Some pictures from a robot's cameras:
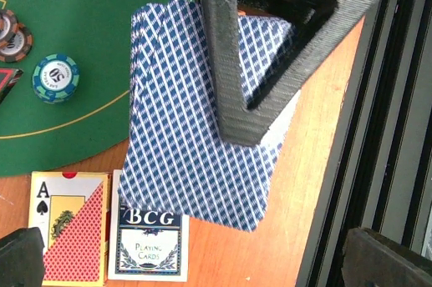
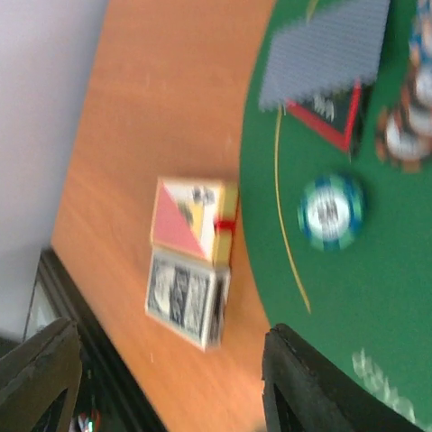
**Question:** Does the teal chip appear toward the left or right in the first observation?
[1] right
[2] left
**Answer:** [2]

